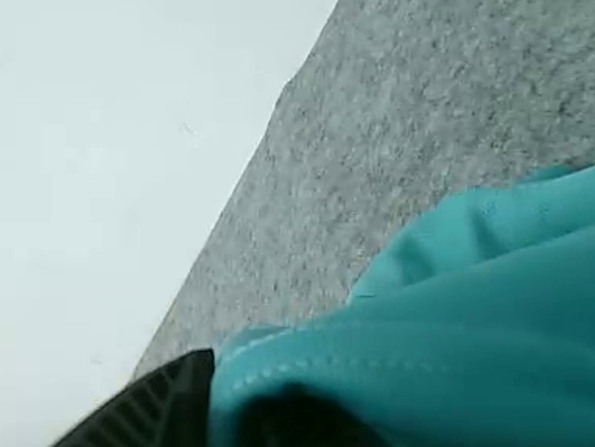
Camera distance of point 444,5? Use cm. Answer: Point 444,5 sits about 32.8 centimeters away.
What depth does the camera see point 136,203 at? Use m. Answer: It's roughly 0.511 meters from the lens.
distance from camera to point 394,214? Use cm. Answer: Point 394,214 sits about 31.3 centimeters away.
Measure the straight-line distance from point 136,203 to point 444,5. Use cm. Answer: 27.3 centimeters
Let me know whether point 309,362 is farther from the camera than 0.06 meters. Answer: yes
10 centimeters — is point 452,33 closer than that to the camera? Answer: no
